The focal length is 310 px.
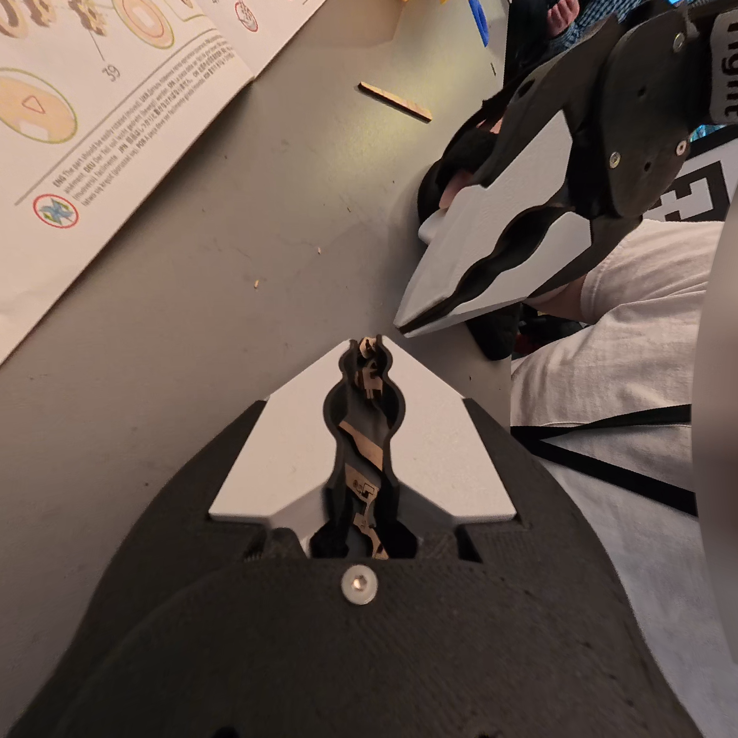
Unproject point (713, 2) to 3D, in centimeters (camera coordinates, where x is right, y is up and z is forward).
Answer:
(13.2, 14.1, 11.9)

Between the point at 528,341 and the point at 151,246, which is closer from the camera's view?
the point at 151,246

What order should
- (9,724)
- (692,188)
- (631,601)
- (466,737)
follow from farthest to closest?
1. (692,188)
2. (631,601)
3. (9,724)
4. (466,737)

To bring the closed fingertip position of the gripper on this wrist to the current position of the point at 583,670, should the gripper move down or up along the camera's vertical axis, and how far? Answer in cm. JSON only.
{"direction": "down", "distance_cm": 5.5}

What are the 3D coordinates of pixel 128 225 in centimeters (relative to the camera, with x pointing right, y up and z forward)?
(-7.3, 4.3, 9.3)

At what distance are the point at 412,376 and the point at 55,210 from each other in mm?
106

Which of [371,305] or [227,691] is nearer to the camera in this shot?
[227,691]

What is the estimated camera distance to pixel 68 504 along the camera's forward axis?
0.076 m

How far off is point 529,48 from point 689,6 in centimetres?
138.7

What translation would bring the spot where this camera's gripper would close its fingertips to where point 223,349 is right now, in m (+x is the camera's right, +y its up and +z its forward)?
(-0.051, -0.007, -0.043)

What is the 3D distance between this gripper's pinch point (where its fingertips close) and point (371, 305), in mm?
33

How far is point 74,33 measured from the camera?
79 millimetres

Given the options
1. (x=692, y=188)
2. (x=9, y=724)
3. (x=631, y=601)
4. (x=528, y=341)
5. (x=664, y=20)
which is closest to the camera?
(x=9, y=724)

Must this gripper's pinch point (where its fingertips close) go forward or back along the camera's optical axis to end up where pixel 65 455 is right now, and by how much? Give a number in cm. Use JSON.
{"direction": "back", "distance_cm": 7.6}

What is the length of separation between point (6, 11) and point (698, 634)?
412 millimetres

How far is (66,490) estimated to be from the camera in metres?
0.076

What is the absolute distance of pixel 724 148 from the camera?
1.672ft

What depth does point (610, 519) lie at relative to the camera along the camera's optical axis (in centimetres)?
25.1

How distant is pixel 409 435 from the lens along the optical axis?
0.272 ft

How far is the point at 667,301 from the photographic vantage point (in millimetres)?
292

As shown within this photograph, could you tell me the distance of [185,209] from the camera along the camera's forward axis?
10.6cm

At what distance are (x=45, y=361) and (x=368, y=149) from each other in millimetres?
197

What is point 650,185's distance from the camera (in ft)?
0.476

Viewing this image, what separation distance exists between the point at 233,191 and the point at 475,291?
10.9cm

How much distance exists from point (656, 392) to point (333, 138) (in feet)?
1.056

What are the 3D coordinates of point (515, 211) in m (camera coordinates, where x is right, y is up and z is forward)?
(0.061, 0.065, 0.129)

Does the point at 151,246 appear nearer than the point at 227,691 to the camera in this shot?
No
